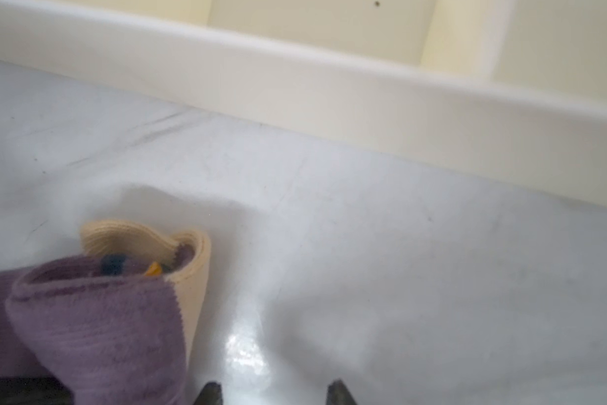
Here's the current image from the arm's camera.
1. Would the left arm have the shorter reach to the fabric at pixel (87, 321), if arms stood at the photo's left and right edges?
yes
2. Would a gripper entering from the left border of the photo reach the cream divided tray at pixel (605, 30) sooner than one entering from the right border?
no
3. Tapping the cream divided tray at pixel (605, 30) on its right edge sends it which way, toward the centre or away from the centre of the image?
toward the centre
